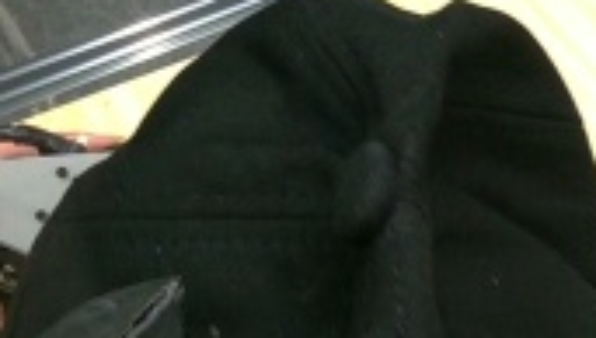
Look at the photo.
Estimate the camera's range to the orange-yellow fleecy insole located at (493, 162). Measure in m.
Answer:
I don't see the orange-yellow fleecy insole anywhere in the frame.
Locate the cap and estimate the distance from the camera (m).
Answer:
(385, 329), 0.107 m
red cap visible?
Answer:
no
